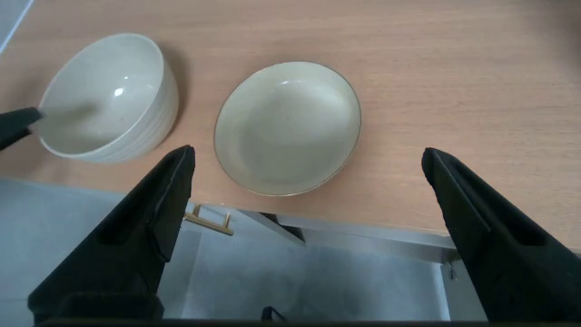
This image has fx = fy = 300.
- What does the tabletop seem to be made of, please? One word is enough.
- Wood
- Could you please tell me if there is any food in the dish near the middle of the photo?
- No, the dish near the middle is empty.
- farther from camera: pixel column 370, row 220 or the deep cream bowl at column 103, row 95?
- the deep cream bowl at column 103, row 95
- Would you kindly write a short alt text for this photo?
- Two pale, round dishes sit on a tabletop, with dark gripper fingers at the edges of the view.
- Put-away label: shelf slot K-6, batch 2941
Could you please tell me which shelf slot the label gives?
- Shelf slot K-6
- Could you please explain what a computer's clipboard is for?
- It temporarily holds copied or cut content so that it can be pasted elsewhere.
